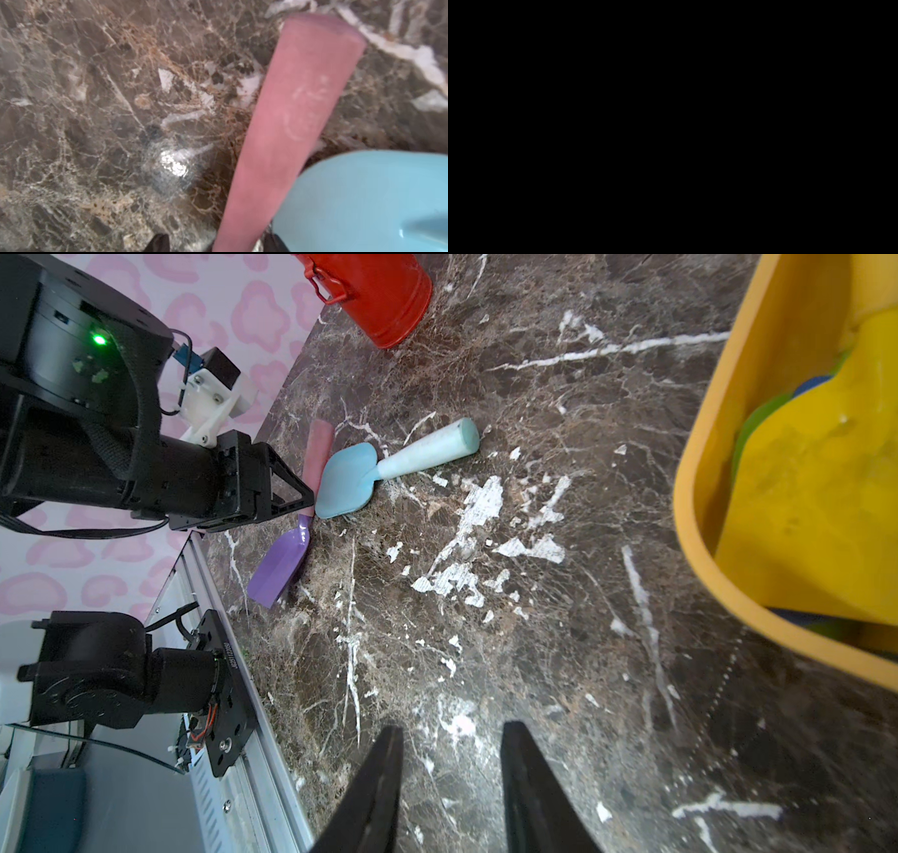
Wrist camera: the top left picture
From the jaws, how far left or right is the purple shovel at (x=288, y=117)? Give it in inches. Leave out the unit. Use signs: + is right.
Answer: 0.9
